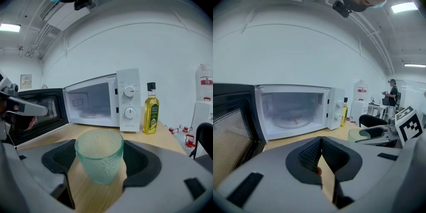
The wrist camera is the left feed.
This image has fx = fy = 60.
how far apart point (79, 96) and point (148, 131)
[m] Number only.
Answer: 0.527
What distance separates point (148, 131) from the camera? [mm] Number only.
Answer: 223
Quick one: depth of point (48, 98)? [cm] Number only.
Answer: 26.1
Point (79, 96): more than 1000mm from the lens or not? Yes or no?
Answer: No.
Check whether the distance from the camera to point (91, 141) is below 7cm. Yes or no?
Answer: No.
